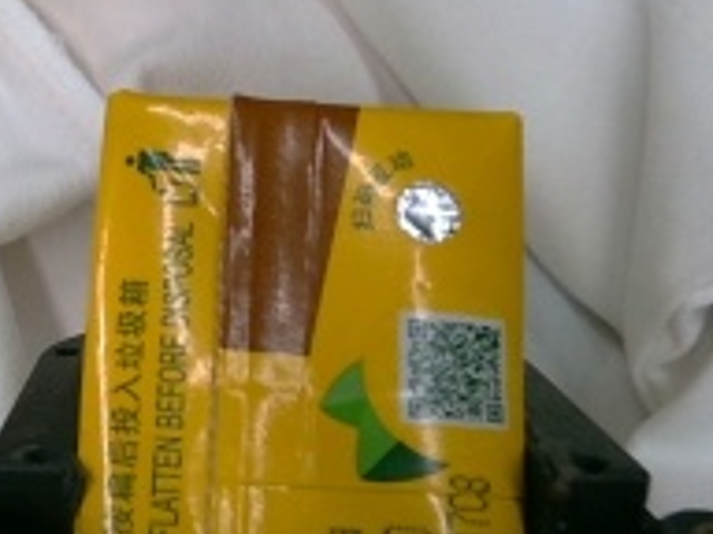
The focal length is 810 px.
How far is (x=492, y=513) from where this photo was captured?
0.246 feet

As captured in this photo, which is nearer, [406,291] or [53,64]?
[406,291]

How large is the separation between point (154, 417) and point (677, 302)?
0.372ft

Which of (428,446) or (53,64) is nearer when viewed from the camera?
(428,446)

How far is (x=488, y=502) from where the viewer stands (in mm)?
75

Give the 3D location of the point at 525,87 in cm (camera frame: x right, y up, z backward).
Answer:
(3.4, 3.8, -18.4)

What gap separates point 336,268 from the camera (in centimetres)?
7.7

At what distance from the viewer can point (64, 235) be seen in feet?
0.588

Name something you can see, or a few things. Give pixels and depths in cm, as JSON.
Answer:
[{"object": "carton", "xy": [313, 428], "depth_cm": 7.3}, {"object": "bag", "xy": [707, 168], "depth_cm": 16.0}]

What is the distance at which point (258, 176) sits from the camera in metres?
0.077

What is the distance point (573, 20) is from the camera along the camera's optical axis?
0.184 metres

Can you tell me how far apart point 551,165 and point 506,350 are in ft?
0.374

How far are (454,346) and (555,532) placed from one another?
0.018 metres

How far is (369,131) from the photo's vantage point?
80 mm

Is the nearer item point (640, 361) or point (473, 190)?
point (473, 190)

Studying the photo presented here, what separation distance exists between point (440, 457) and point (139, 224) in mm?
35

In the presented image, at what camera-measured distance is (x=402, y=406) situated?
76 millimetres

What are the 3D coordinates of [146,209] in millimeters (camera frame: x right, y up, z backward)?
(-20, 5, -74)
